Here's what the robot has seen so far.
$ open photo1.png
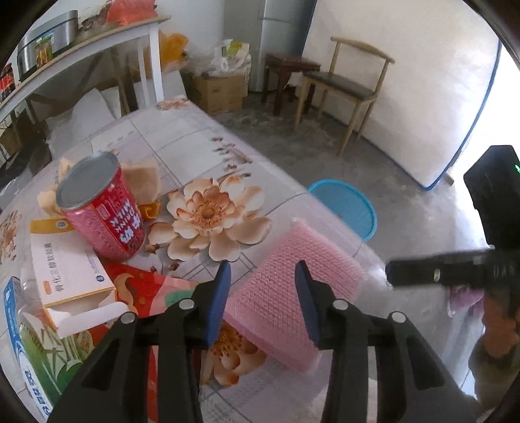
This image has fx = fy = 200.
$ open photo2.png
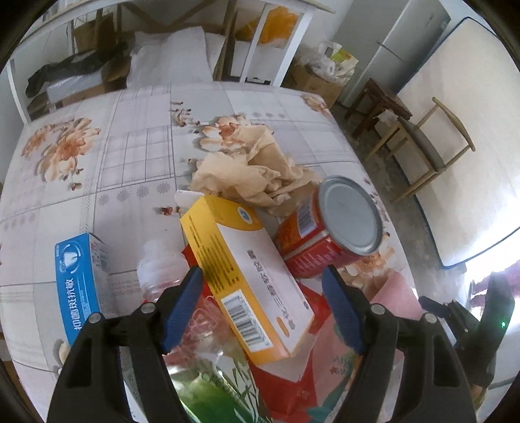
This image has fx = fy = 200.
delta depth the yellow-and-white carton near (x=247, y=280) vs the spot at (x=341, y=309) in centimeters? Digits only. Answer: 3.0
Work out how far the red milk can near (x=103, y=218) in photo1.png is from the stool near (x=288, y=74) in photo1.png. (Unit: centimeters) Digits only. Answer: 137.1
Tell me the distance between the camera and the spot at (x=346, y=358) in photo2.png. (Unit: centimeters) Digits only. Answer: 15.2
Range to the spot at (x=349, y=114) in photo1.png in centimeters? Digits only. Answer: 129.1
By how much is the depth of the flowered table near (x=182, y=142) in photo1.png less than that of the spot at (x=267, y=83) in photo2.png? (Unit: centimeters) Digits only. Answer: 98.0
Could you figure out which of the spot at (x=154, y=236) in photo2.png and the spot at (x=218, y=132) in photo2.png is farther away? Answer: spot at (x=218, y=132) in photo2.png
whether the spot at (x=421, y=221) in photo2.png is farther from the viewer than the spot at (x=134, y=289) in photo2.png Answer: Yes.
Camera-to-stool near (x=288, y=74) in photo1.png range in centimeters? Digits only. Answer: 105.4
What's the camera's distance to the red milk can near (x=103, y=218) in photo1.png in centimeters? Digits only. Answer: 11.4
